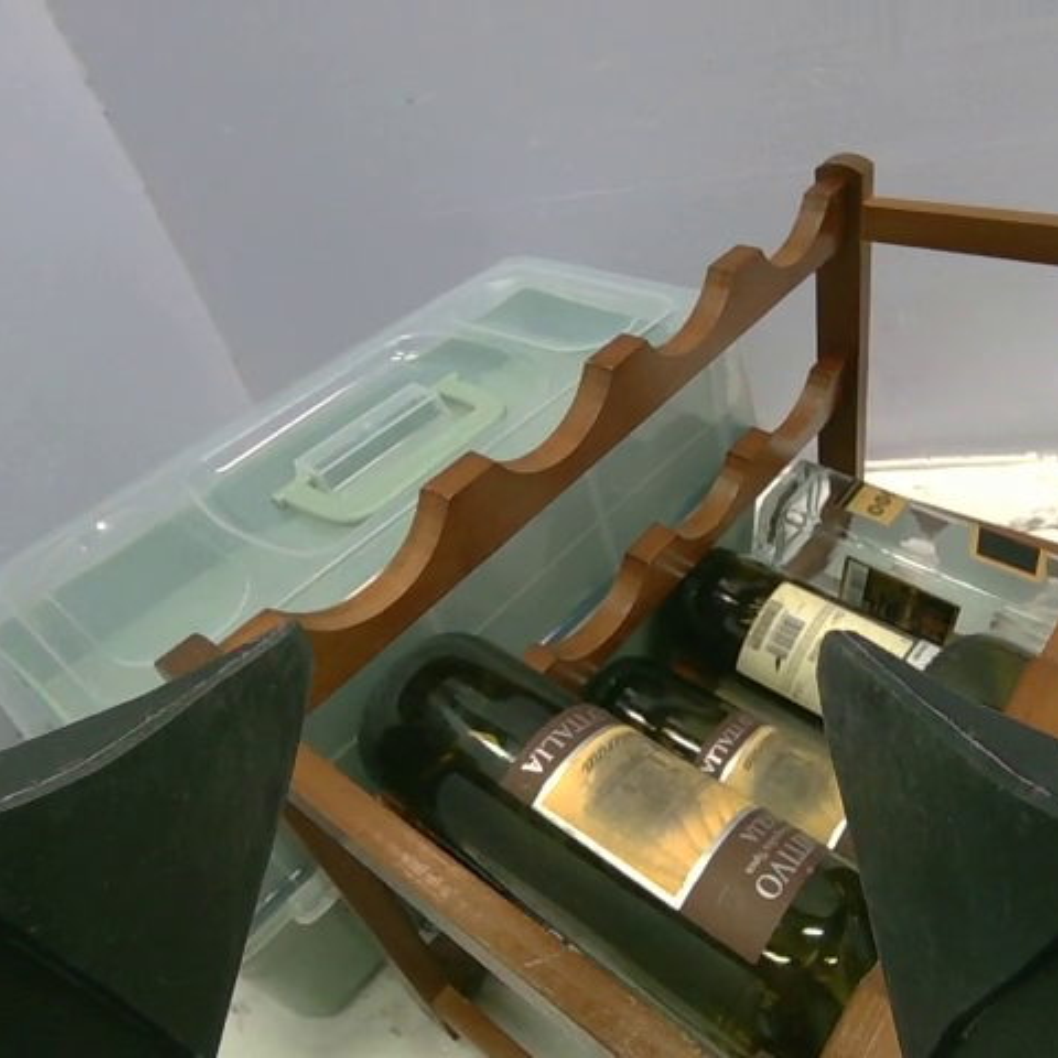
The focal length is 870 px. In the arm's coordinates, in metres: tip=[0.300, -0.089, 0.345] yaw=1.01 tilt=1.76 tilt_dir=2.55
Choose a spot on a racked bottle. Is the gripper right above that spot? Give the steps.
Racked bottle: pixel (640, 827)
Where the gripper would land: (647, 982)
Error right in the picture ≈ -0.001 m
Error up in the picture ≈ 0.052 m
Picture right, in the arm's axes = (cos(yaw), sin(yaw)) = (cos(1.01), sin(1.01)) = (0.532, 0.847)
Picture up, in the arm's axes = (-sin(yaw), cos(yaw)) = (-0.847, 0.532)
Move = error right × picture right + error up × picture up = -0.001 × (0.532, 0.847) + 0.052 × (-0.847, 0.532) = (-0.045, 0.027) m
New position = tip + move = (0.300, -0.089) + (-0.045, 0.027) = (0.255, -0.062) m
Distance to move = √((-0.045)² + 0.027²) = 0.052 m
Lined up (within 0.02 m)? 0.052 ≥ 0.02, so no
